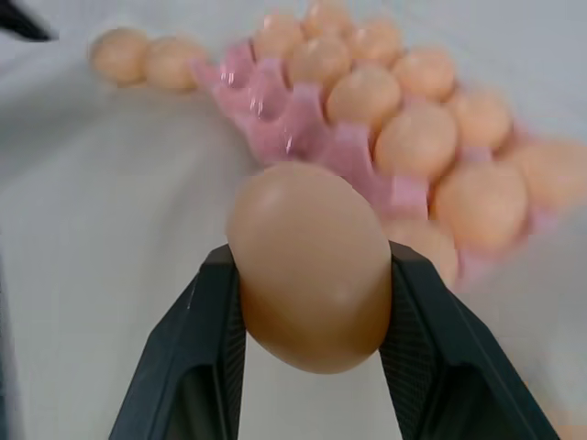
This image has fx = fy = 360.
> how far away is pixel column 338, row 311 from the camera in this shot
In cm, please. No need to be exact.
7 centimetres
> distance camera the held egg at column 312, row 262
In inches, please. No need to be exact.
3 inches
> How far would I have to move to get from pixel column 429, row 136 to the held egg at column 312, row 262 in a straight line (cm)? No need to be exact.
14 centimetres
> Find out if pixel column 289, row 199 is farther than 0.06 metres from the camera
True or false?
true
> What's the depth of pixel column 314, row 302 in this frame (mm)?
71 millimetres
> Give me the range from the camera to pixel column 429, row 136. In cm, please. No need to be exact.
18 centimetres
